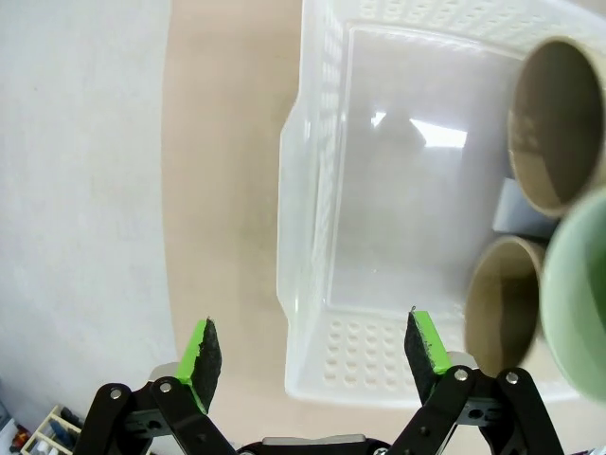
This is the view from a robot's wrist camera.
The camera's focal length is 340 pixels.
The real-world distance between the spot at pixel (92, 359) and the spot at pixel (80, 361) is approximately 0.15 m.
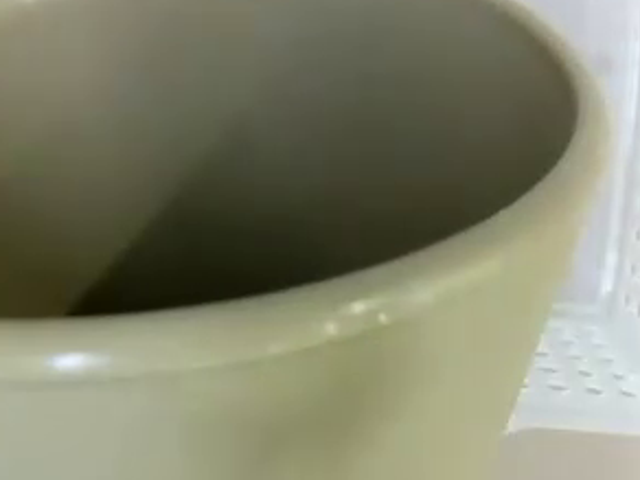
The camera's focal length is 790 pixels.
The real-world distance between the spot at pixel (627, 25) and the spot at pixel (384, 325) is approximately 0.26 m.
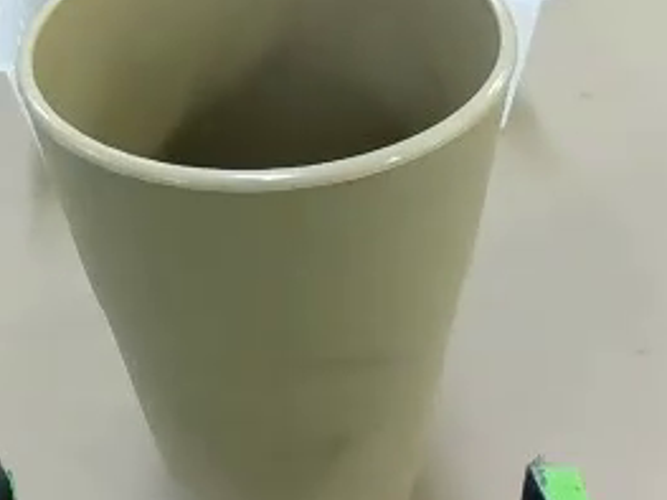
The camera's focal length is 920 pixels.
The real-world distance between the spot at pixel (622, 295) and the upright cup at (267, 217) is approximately 0.22 m.
